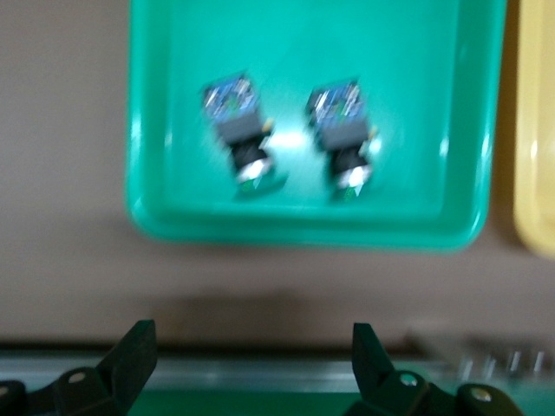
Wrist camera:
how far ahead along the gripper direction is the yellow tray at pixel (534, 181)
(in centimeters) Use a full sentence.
Along the tool axis, the yellow tray at pixel (534, 181) sits beyond the tool tip by 8 cm.
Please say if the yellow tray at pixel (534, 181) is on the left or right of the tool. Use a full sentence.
To center on the yellow tray at pixel (534, 181), the arm must translate right.
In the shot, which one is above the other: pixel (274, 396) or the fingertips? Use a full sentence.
In the shot, the fingertips are above pixel (274, 396).
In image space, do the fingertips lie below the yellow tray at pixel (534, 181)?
Yes.
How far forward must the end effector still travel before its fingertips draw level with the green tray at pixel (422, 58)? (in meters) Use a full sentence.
Along the gripper's pointing direction, the green tray at pixel (422, 58) lies ahead of the fingertips by 0.11 m.
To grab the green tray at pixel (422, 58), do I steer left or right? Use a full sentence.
For alignment with the green tray at pixel (422, 58), the direction of travel is right.
